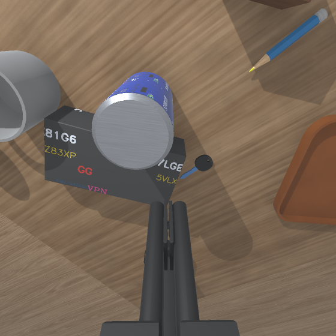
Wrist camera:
Q1. Looking at the gripper, is the key off to its left or its right?
1. right
2. left
A1. 1

Q2. The can sideways from the fingers: how far?
1. 2.4 centimetres to the right
2. 2.4 centimetres to the left
A2. 2

Q3. Distance between end-effector fingertips and the pencil?
1. 16.6 centimetres
2. 33.3 centimetres
3. 23.5 centimetres
A3. 3

